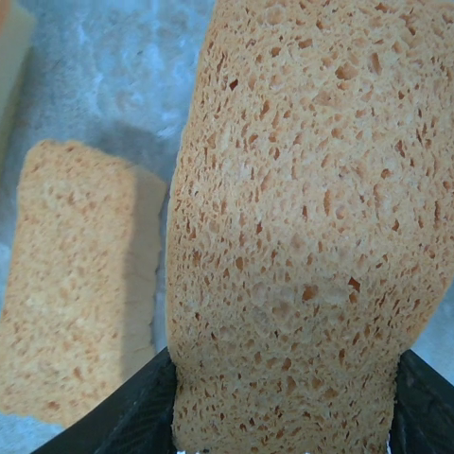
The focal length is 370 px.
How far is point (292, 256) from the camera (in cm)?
7.3
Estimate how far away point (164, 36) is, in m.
0.18
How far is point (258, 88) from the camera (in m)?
0.07
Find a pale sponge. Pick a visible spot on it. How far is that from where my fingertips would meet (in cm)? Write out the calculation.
Where the fingertips would meet: pixel (284, 362), depth ≈ 9.5 cm
Pale sponge: pixel (72, 336), depth ≈ 14.2 cm
Ahead = object depth − fingertip depth = 14.2 − 9.5 = 4.7 cm
Right of the fingertips ≈ -8.1 cm
Down from the fingertips ≈ 0.7 cm
Straight-line distance = √(ahead² + right² + down²) = √(4.7² + (-8.1)² + 0.7²) = 9.4 cm
